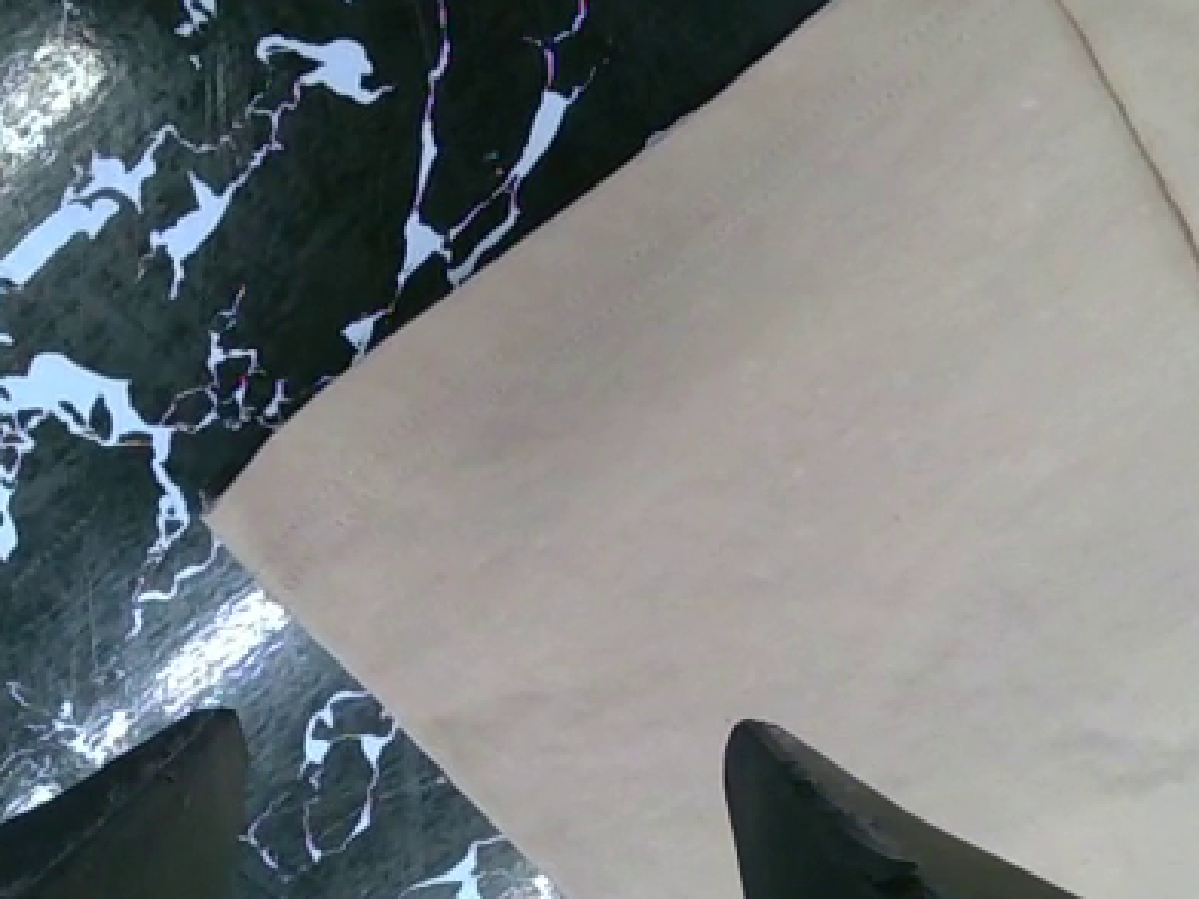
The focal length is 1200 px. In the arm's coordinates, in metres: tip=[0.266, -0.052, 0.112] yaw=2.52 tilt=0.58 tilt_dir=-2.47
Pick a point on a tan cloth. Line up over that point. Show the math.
Tan cloth: pixel (854, 432)
Going straight down, the gripper lands at: (398, 549)
Offset right in the image ≈ 0.097 m
Offset up in the image ≈ 0.023 m
Image right, in the arm's axes = (cos(yaw), sin(yaw)) = (cos(2.52), sin(2.52)) = (-0.813, 0.582)
Image up, in the arm's axes = (-sin(yaw), cos(yaw)) = (-0.582, -0.813)
Move = offset right × image right + offset up × image up = 0.097 × (-0.813, 0.582) + 0.023 × (-0.582, -0.813) = (-0.092, 0.038) m
Goal = tip + move = (0.266, -0.052) + (-0.092, 0.038) = (0.174, -0.014) m
Distance to move = √((-0.092)² + 0.038²) = 0.100 m
Lined up to begin with (within 0.02 m)? 0.100 ≥ 0.02, so no
